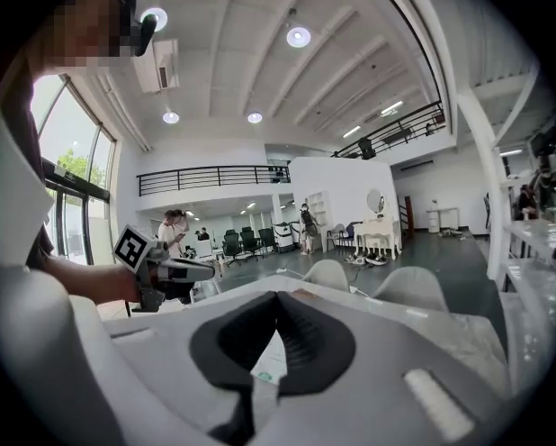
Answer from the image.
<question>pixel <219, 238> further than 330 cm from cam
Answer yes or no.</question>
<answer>yes</answer>
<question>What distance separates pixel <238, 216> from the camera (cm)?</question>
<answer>662.1</answer>
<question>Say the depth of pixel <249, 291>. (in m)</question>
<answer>0.790</answer>
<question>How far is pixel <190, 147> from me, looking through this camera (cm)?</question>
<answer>471.6</answer>
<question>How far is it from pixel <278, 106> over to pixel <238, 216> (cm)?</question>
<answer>568.2</answer>
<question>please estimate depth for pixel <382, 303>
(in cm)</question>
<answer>43.0</answer>
